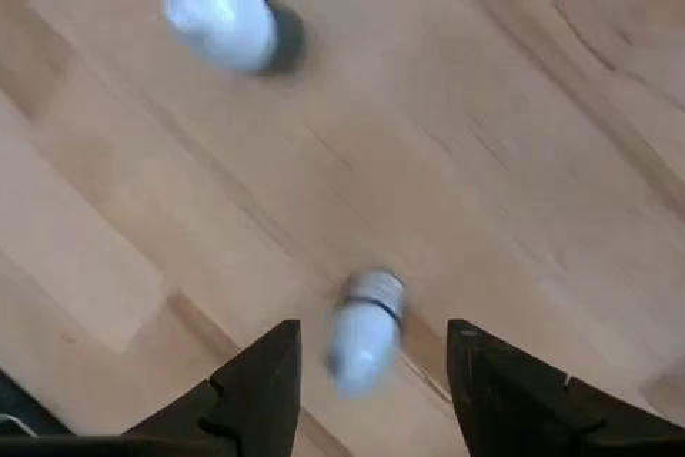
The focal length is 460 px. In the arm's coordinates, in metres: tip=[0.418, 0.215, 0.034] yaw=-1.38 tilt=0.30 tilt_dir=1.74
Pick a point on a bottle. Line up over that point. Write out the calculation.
Bottle: at (363, 350)
Going straight down, the gripper lands at: (379, 337)
Gap right in the image ≈ -0.001 m
Gap up in the image ≈ 0.002 m
Image right, in the arm's axes = (cos(yaw), sin(yaw)) = (cos(-1.38), sin(-1.38)) = (0.190, -0.982)
Image up, in the arm's axes = (-sin(yaw), cos(yaw)) = (0.982, 0.190)
Move = gap right × image right + gap up × image up = -0.001 × (0.190, -0.982) + 0.002 × (0.982, 0.190) = (0.002, 0.001) m
New position = tip + move = (0.418, 0.215) + (0.002, 0.001) = (0.420, 0.216) m
Length of the move = √(0.002² + 0.001²) = 0.002 m
Already lined up (within 0.02 m)? 0.002 < 0.02, so yes
